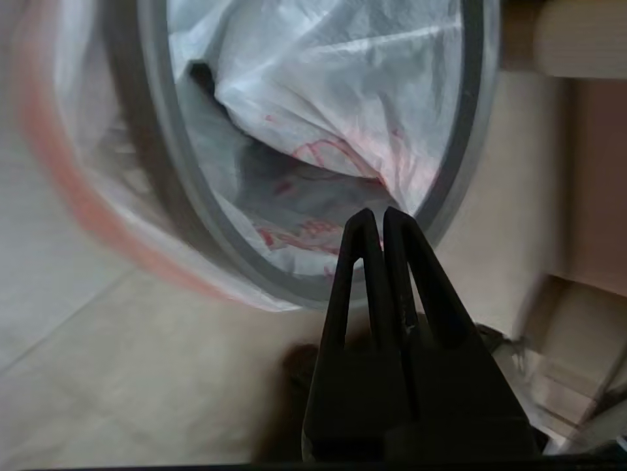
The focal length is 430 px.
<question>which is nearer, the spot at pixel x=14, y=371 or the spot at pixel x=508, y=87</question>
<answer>spot at pixel x=14, y=371</answer>
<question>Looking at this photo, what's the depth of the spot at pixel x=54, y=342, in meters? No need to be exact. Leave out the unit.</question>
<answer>0.43</answer>
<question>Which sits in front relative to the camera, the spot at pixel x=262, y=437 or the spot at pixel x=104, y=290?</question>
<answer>spot at pixel x=104, y=290</answer>
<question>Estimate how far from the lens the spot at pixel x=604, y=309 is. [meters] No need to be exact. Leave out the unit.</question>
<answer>1.26</answer>
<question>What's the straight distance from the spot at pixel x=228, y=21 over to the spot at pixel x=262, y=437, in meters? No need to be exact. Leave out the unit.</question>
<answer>0.59</answer>
